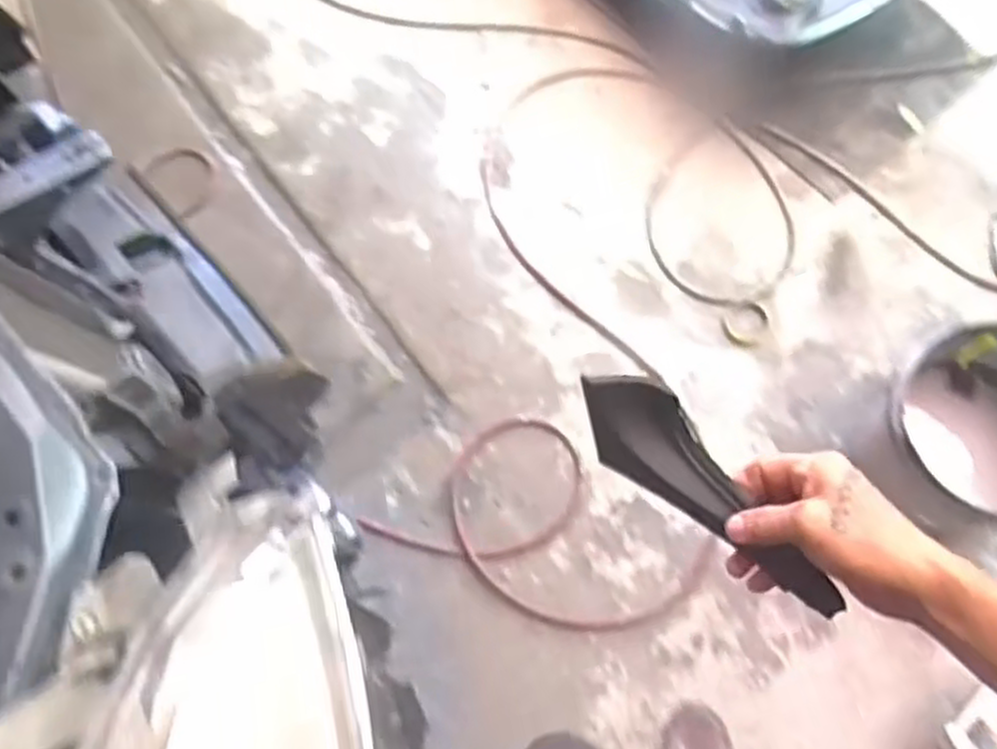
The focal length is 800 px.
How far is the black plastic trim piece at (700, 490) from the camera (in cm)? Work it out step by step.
Edge pixels: (624, 376), (829, 618)
True size ≈ 21.3 cm
Apparent size = √((829 − 624)² + (618 − 376)²) = 317 px
Distance = focal length × true size / apparent size = 800 × 21.3 / 317 = 53.8 cm
